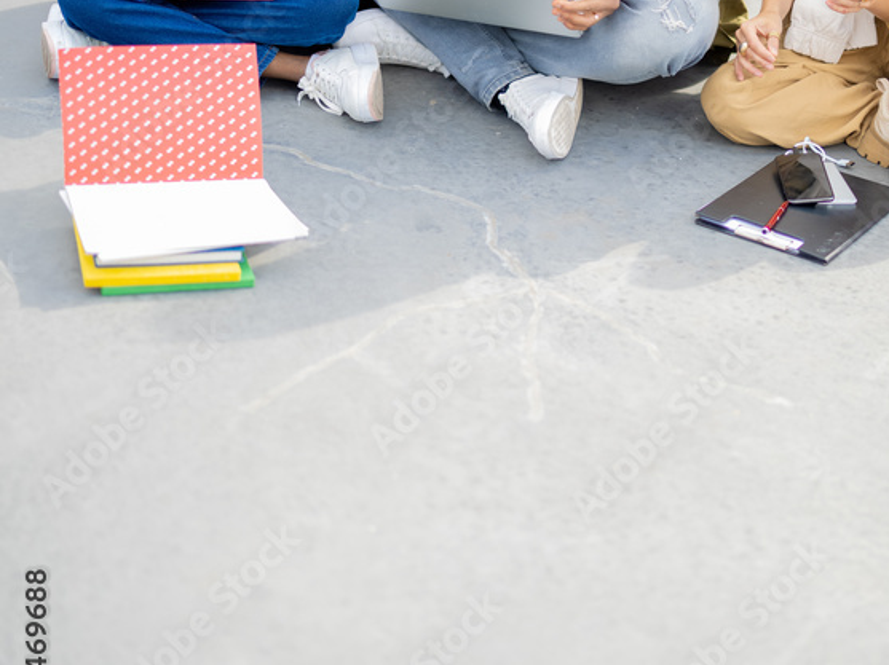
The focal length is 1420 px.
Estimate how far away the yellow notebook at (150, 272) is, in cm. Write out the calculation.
Opposite edges: (77, 251), (241, 281)
True size ≈ 25.3 cm
Size in the image = √((241 − 77)² + (281 − 251)²) = 167 px
Distance from the camera = focal length × true size / size in the image = 1420 × 25.3 / 167 = 215.1 cm
